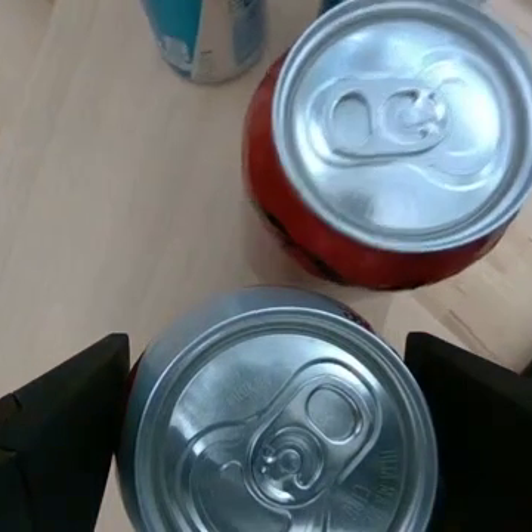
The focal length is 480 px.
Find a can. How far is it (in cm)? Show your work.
Location: (280, 442)
Opposite edges: (127, 409), (426, 409)
Apparent span = 426 − 127 = 299 px
Physical span ≈ 5.4 cm
Depth = focal length × physical span / apparent span = 480 × 5.4 / 299 = 8.7 cm
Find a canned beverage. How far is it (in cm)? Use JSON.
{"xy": [207, 30], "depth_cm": 18.2}
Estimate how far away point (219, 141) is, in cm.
22.2
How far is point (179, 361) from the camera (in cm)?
8.5
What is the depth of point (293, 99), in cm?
9.4
